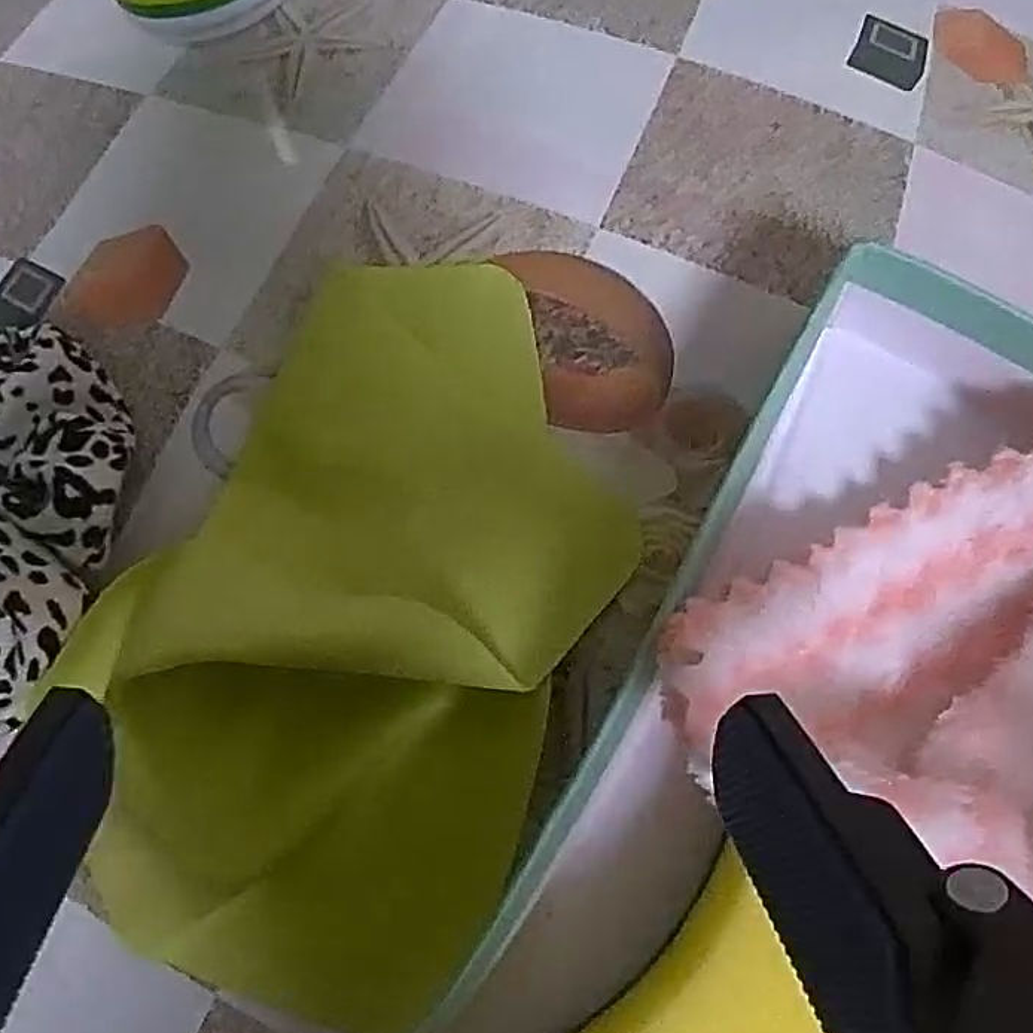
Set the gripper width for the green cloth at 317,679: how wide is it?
About 0.075 meters.

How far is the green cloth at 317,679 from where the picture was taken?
About 0.168 meters.

